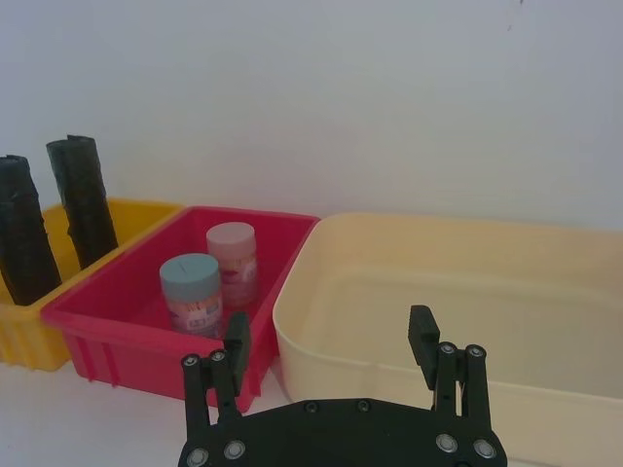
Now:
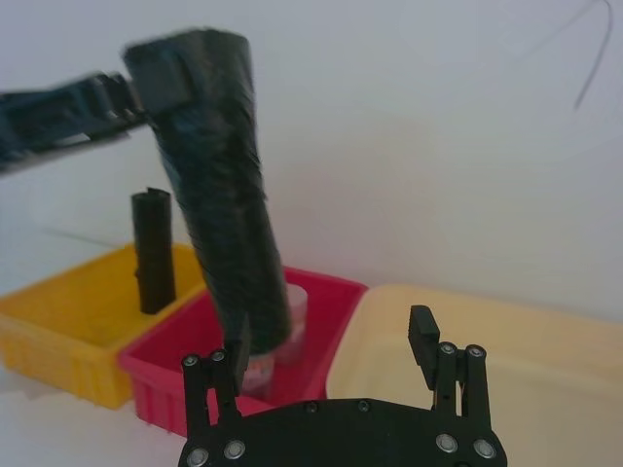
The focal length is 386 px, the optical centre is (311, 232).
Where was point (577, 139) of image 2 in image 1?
[521, 40]
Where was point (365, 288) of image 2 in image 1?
[316, 219]
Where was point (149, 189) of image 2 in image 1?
[69, 136]
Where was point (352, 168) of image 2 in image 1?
[292, 96]
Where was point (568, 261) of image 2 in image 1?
[519, 172]
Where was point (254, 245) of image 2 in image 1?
moved
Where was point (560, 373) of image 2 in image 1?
[515, 283]
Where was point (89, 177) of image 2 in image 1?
[6, 137]
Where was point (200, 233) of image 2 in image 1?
moved
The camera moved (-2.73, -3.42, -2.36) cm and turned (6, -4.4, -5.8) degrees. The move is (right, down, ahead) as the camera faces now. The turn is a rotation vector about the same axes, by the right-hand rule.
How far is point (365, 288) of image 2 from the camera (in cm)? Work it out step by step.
In image 1: (316, 219)
Lens distortion: small
Without the rotation = (316, 219) rotated by (-6, 4.4, 5.8) degrees = (345, 262)
Parallax in y = 262 - 288 = -26 px
Pixels from centre = 262 - 232 = 30 px
Depth = (focal length × move down - pixels from centre × move ahead) / parallax = (386 × (-3.42) - 30 × (-2.36)) / (-26) = (-1320.12 - (-70.8)) / (-26) = -1249.32 / (-26) = 48.1 cm
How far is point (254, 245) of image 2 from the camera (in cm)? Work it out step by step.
In image 1: it moved, so can't triangulate
Depth ≈ 18.8 cm
